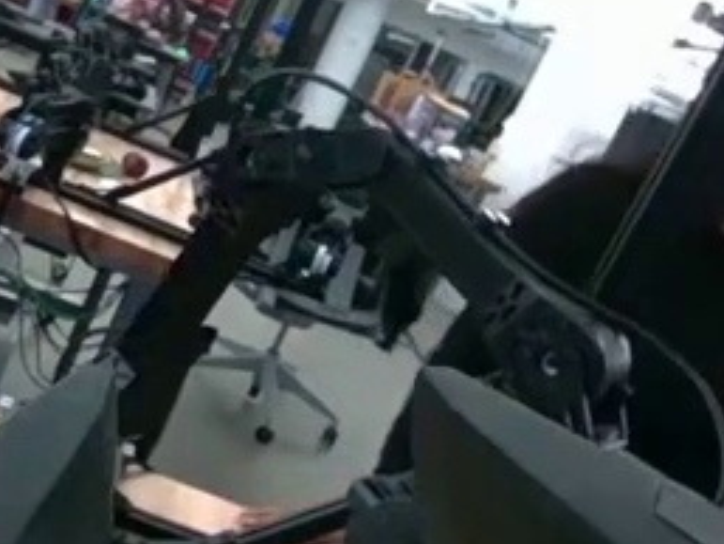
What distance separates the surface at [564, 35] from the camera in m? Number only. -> 5.03
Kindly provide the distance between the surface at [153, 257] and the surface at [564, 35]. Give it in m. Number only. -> 3.79
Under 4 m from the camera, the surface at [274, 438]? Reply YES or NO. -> YES.
